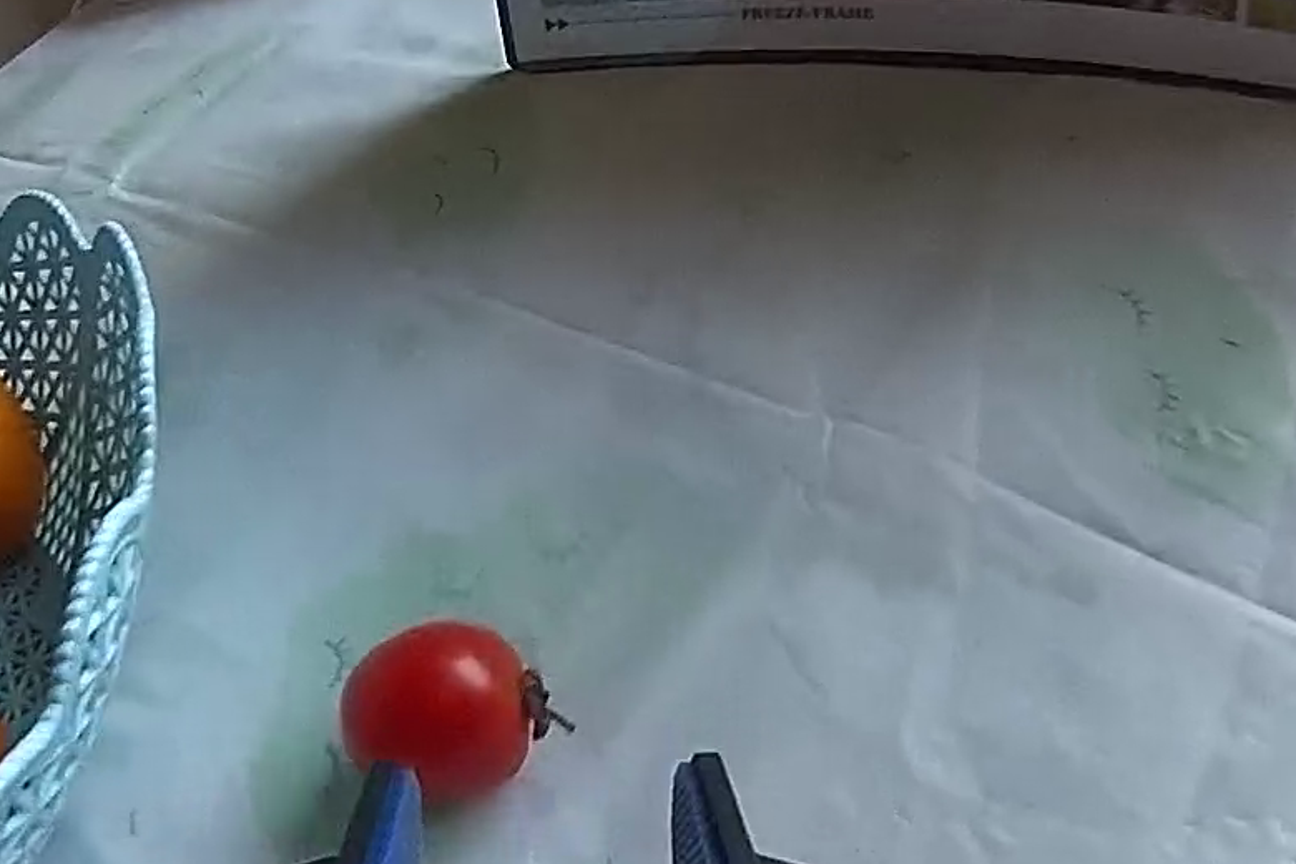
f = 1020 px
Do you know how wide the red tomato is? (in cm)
2.6
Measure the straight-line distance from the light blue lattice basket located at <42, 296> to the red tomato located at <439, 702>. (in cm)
14.4
